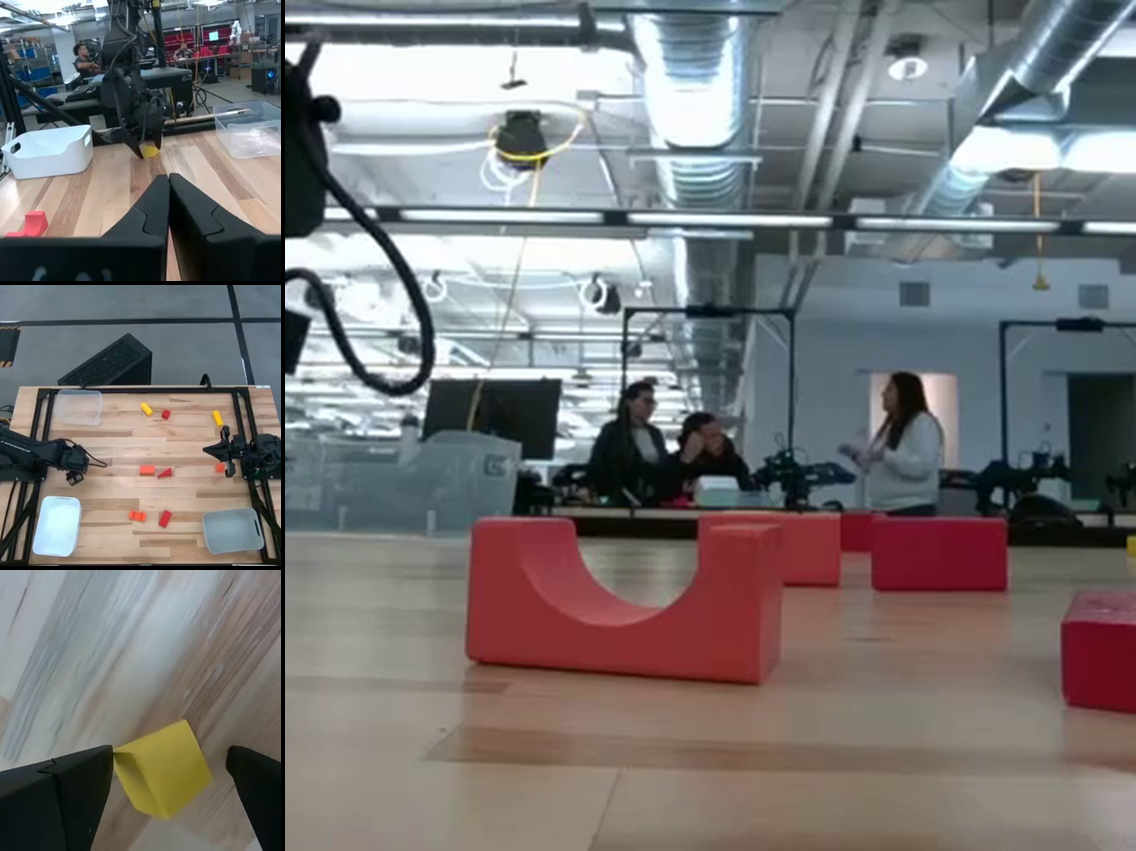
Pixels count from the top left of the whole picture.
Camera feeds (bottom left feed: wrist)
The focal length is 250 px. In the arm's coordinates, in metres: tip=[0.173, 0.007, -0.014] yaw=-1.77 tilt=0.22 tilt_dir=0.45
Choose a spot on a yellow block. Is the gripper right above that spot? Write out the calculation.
Yellow block: pixel (162, 768)
Where the gripper would land: (173, 756)
Error right in the picture ≈ -0.004 m
Error up in the picture ≈ -0.004 m
Picture right, in the arm's axes = (cos(yaw), sin(yaw)) = (cos(-1.77), sin(-1.77)) = (-0.198, -0.980)
Picture up, in the arm's axes = (-sin(yaw), cos(yaw)) = (0.980, -0.198)
Move = error right × picture right + error up × picture up = -0.004 × (-0.198, -0.980) + (-0.004) × (0.980, -0.198) = (-0.003, 0.005) m
Target = tip + move = (0.173, 0.007) + (-0.003, 0.005) = (0.170, 0.012) m
Distance to move = √((-0.003)² + 0.005²) = 0.006 m
Lined up (within 0.02 m)? 0.006 < 0.02, so yes
